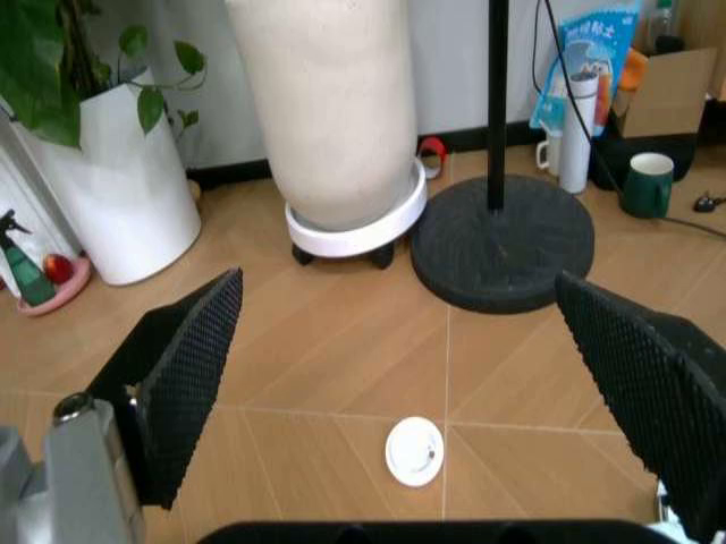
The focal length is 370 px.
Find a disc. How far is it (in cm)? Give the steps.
Location: (415, 451)
Edge pixels: (385, 452), (444, 452)
Span in the image = 444 − 385 = 59 px
Real span ≈ 9.6 cm
Depth = focal length × real span / span in the image = 370 × 9.6 / 59 = 60.2 cm
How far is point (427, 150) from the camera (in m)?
1.225
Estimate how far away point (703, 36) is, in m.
0.841
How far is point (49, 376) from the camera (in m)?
0.951
